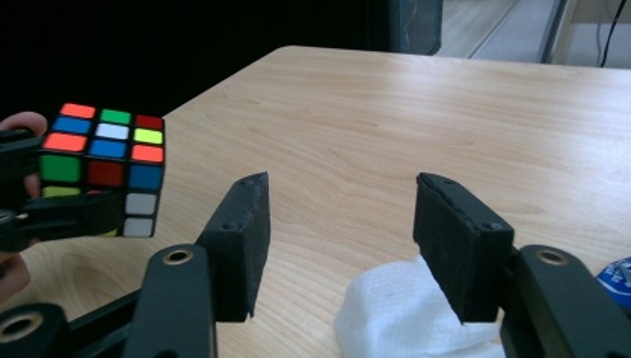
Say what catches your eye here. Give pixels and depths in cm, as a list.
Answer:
- cube (103, 166): 16.7 cm
- white tissue (405, 314): 16.4 cm

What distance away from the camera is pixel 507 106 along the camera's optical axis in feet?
1.107

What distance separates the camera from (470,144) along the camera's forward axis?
0.995ft

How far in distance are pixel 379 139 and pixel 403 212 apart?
103mm

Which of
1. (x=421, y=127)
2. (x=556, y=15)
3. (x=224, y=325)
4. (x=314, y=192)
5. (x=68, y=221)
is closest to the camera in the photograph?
(x=68, y=221)

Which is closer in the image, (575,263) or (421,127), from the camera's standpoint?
(575,263)

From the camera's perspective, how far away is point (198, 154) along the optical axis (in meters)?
0.379

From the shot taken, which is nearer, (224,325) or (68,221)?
(68,221)

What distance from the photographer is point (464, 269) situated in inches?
2.92

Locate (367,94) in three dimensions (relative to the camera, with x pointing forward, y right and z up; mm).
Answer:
(412, 66, 106)

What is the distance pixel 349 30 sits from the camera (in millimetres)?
1350

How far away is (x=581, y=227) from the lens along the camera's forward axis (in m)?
0.217

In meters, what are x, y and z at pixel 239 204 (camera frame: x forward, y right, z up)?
(0.081, -0.019, -0.006)

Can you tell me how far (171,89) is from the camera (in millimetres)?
1022

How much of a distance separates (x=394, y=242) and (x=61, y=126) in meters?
0.216

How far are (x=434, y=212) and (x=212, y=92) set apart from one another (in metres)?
0.484

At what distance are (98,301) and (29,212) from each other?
0.396 feet

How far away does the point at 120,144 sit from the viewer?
178 millimetres
